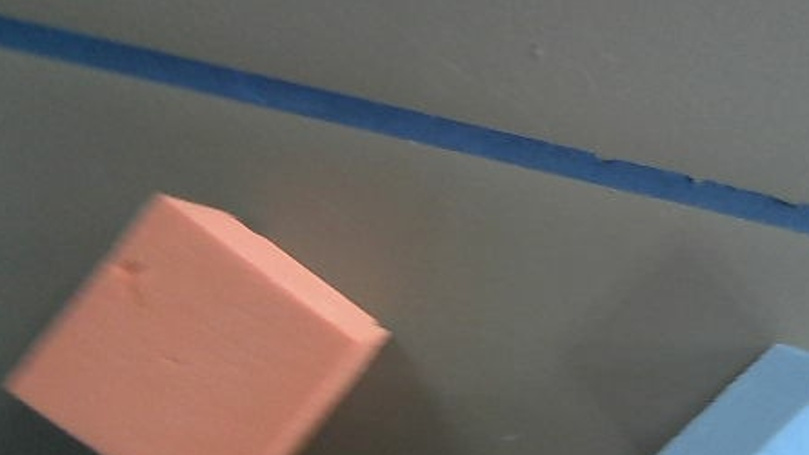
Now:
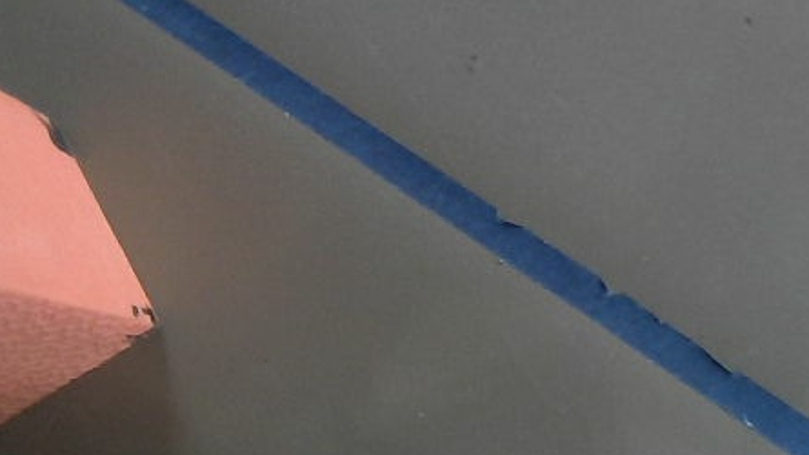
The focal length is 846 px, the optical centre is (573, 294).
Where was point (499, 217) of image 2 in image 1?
[599, 159]
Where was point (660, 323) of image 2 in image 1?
[737, 190]
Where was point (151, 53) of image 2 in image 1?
[287, 134]
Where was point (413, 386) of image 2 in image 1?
[589, 300]
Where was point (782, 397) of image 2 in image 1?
out of view
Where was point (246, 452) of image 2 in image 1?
[494, 390]
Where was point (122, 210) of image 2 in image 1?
[325, 260]
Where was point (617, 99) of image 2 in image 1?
[648, 40]
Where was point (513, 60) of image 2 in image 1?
[562, 38]
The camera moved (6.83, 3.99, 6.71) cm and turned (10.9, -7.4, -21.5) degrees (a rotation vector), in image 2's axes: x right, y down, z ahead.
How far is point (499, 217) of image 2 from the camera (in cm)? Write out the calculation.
Same point in image 1: (599, 159)
Lens distortion: small
With the camera's turn undone = (599, 159) rotated by (-10.9, 7.4, 21.5) degrees = (725, 356)
Disparity in x = 725 - 499 = 226 px
Pixels from centre = 725 - 573 = 152 px
Depth = (focal length × move right - pixels from centre × move ahead) / disparity = (846 × 6.83 - 152 × 6.71) / 226 = (5778.18 - 1019.92) / 226 = 4758.26 / 226 = 21.1 cm
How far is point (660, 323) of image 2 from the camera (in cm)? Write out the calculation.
Same point in image 1: (737, 190)
Lens distortion: small
With the camera's turn undone = (737, 190) rotated by (-10.9, 7.4, 21.5) degrees = (850, 438)
Disparity in x = 850 - 660 = 190 px
Pixels from centre = 850 - 573 = 277 px
Depth = (focal length × move right - pixels from centre × move ahead) / disparity = (846 × 6.83 - 277 × 6.71) / 190 = (5778.18 - 1858.67) / 190 = 3919.51 / 190 = 20.6 cm
